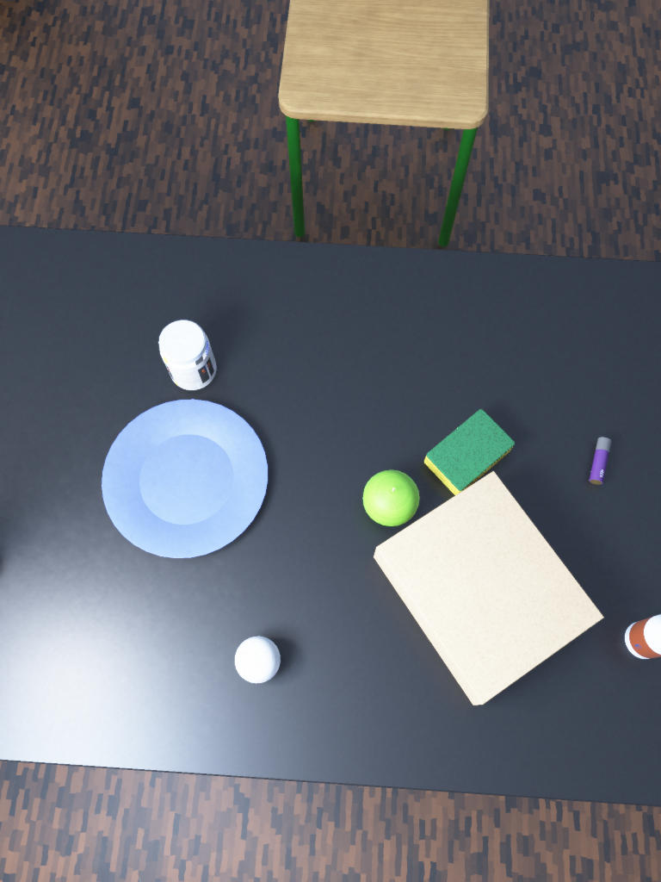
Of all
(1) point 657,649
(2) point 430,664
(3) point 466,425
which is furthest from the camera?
(3) point 466,425

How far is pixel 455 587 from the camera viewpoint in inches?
37.85

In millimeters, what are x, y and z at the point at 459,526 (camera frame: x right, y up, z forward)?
(164, -109, 987)

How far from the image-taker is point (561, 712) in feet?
3.201

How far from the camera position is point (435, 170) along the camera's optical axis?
83.07 inches

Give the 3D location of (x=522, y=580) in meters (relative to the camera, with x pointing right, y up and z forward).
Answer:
(0.239, -0.174, 0.965)

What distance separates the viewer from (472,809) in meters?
1.579

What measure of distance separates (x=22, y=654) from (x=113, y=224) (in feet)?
4.475

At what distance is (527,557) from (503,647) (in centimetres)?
11.6

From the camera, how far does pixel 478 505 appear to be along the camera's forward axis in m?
0.997

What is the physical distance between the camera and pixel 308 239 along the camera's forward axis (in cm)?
203.6

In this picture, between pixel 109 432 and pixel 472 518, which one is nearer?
pixel 472 518

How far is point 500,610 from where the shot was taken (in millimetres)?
952

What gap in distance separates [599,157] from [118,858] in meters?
2.074

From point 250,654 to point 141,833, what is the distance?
0.864 m

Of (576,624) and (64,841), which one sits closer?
(576,624)

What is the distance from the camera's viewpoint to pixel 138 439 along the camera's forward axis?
1.086m
